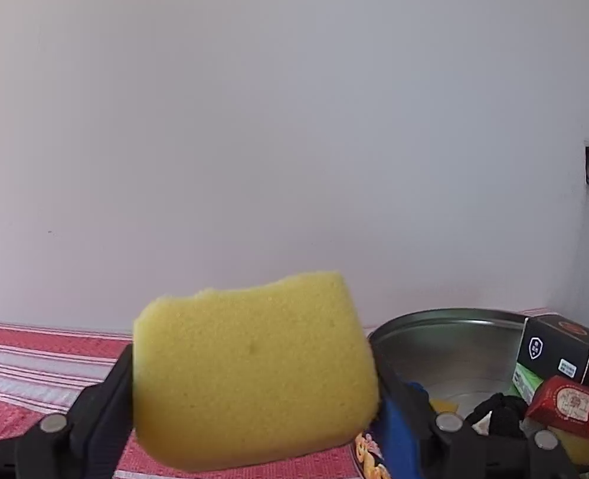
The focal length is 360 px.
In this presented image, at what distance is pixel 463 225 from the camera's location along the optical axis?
497mm

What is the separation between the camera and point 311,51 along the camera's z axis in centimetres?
42.6

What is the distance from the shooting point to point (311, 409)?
0.296ft

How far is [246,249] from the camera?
455 mm

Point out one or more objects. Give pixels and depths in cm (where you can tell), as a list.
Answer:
- yellow sponge [254, 374]: 9.4 cm
- black carton [561, 347]
- red packet [567, 406]

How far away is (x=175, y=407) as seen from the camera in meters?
0.087

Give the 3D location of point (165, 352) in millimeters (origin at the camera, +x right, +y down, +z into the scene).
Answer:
(-36, 32, 95)

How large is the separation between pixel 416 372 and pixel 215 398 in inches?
11.76

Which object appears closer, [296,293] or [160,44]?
[296,293]

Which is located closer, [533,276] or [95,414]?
[95,414]

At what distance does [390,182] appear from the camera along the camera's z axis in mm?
469

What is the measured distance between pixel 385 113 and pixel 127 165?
1.118 feet

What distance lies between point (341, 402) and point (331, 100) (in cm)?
41.5

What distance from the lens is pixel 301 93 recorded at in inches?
17.06

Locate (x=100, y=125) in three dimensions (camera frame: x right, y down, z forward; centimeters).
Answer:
(-24.5, -15.1, 40.3)

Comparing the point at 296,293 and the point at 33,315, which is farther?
the point at 33,315

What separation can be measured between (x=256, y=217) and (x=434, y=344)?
0.259m

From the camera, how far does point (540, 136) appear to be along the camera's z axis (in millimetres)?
496
